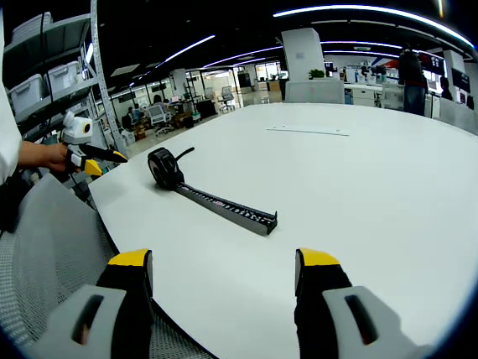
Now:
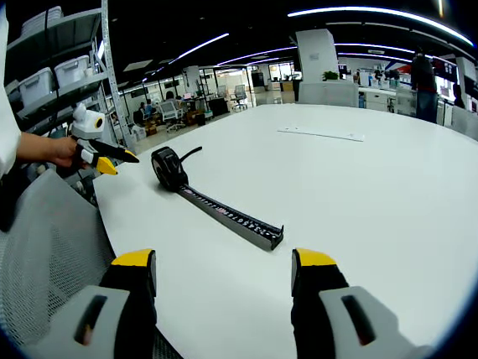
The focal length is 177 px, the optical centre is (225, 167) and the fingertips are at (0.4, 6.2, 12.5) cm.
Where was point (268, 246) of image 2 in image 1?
[264, 231]
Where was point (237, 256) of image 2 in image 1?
[236, 242]
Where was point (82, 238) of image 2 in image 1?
[84, 238]
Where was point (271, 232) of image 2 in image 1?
[266, 218]
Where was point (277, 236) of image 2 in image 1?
[271, 222]
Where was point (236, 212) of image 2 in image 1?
[232, 204]
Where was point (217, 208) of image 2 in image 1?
[214, 201]
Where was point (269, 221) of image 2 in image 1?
[263, 210]
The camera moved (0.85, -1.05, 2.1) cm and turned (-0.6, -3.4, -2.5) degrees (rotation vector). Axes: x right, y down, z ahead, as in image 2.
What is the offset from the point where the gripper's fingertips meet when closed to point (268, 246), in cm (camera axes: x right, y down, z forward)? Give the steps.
In image 1: (264, 231)
Lens distortion: too large to triangulate
Estimated depth ≈ 19.0 cm
Right of the camera ≈ 5.1 cm
Down from the camera ≈ 9.3 cm
Offset = (right, down, depth) − fingertips = (5.1, 9.3, 19.0) − (0.4, 6.2, 12.5) = (4.7, 3.1, 6.5) cm
Between the fingers? no
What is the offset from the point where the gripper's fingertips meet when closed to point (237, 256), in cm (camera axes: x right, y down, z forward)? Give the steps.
In image 1: (236, 242)
Lens distortion: too large to triangulate
Estimated depth ≈ 19.3 cm
Right of the camera ≈ 1.5 cm
Down from the camera ≈ 10.6 cm
Offset = (right, down, depth) − fingertips = (1.5, 10.6, 19.3) − (0.4, 6.2, 12.5) = (1.1, 4.4, 6.8) cm
Between the fingers? no
